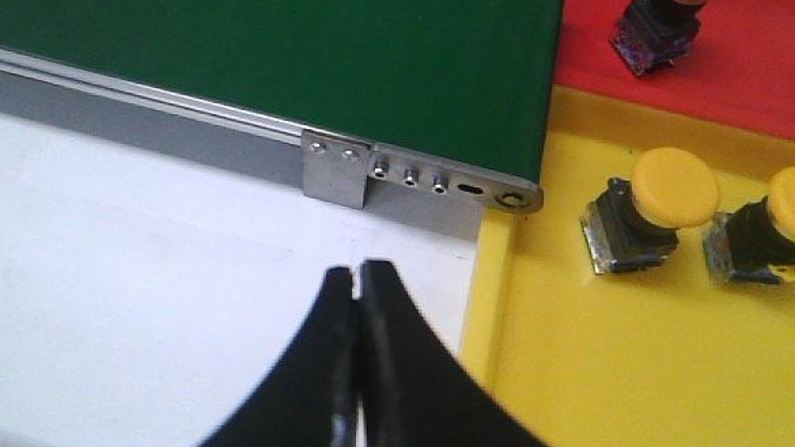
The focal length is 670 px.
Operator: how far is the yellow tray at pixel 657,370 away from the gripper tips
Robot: 0.261 m
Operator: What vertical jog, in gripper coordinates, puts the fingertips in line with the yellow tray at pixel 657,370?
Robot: 0.147 m down
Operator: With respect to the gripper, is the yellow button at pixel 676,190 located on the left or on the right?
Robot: right
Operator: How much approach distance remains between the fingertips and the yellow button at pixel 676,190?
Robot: 0.163 m
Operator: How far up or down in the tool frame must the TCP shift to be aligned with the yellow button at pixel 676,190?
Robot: 0.052 m down
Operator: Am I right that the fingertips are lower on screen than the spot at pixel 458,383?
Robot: no
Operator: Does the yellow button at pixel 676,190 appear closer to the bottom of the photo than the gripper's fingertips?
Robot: no
